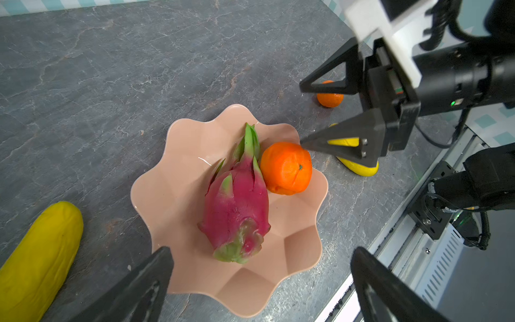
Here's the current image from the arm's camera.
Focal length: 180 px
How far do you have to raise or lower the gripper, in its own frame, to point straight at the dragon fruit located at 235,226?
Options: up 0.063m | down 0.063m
down 0.063m
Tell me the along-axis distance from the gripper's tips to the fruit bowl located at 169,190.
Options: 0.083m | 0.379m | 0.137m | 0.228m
0.137m
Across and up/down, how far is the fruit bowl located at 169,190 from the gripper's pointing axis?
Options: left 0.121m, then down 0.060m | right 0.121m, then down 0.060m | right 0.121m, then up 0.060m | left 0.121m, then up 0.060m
left 0.121m, then down 0.060m
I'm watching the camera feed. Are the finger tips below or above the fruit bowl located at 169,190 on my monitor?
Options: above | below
below
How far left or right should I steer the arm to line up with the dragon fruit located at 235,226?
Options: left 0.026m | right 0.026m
left 0.026m
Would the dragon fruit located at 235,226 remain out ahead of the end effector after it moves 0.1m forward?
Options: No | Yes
No
